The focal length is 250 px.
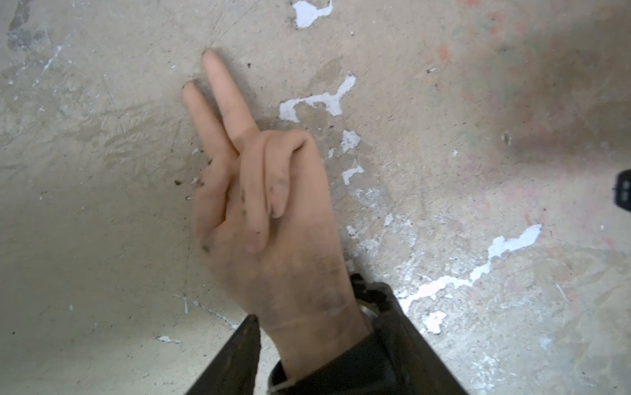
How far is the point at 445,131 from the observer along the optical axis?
17.4cm

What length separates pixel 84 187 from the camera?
0.621 feet

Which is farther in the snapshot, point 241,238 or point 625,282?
point 625,282

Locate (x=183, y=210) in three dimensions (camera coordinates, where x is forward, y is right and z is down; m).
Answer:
(0.183, -0.093, 0.008)

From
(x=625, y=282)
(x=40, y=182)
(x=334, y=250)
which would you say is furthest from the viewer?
(x=40, y=182)

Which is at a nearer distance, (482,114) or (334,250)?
(334,250)

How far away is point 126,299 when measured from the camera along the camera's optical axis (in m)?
0.18

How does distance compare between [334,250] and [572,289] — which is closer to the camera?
[334,250]

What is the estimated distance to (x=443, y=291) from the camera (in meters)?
0.17

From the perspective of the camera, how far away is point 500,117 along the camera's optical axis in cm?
17.2

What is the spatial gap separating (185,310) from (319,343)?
0.352 ft

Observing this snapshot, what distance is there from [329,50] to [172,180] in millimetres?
146

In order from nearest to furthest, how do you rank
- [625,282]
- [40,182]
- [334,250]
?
1. [334,250]
2. [625,282]
3. [40,182]

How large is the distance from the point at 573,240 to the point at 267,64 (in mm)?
246

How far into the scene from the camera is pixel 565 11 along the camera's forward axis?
0.571 ft

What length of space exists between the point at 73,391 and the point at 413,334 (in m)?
0.23

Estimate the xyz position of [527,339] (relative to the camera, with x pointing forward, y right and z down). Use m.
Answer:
(0.162, 0.141, 0.088)

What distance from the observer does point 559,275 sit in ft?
0.53

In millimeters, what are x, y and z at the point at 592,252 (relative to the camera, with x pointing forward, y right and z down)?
(162, 190, 35)

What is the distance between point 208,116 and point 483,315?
224mm

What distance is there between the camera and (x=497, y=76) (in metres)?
0.17

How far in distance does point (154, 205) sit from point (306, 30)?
16.4 centimetres

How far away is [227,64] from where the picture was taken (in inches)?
7.43
